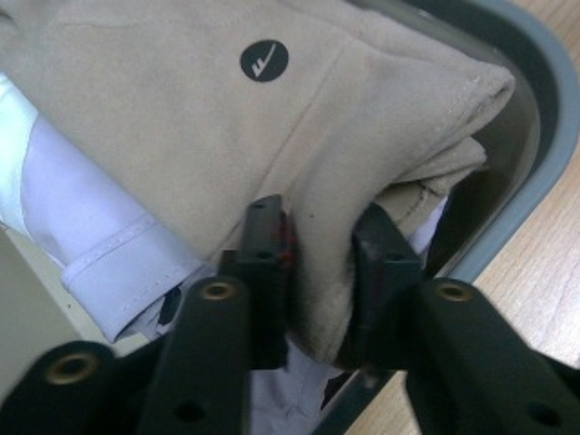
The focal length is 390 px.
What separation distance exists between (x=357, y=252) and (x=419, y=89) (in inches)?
1.57

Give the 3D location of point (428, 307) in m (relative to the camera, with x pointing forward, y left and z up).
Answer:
(0.069, -0.024, -0.016)

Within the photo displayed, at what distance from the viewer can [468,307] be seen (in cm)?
6.8

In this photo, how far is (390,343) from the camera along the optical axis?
7.9 cm

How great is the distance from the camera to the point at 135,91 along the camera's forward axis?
12.2 cm

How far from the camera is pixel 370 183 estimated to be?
88 mm

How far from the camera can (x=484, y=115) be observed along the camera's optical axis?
0.296 feet

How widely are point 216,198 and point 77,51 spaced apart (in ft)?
0.269

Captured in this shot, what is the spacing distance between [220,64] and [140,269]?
65mm

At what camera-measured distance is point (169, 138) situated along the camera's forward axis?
11.4 cm

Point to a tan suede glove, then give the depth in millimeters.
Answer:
(254,118), 109 millimeters

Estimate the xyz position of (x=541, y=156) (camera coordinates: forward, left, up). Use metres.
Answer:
(0.094, -0.059, 0.014)

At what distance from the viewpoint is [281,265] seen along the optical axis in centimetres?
7.6

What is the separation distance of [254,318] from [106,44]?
0.113 m

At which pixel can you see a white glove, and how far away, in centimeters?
(57, 202), 12.3 centimeters

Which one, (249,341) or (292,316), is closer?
(249,341)

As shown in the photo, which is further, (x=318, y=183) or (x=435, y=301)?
(x=318, y=183)

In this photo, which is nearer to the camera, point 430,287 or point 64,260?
point 430,287

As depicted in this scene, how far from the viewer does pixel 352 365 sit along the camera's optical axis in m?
0.086
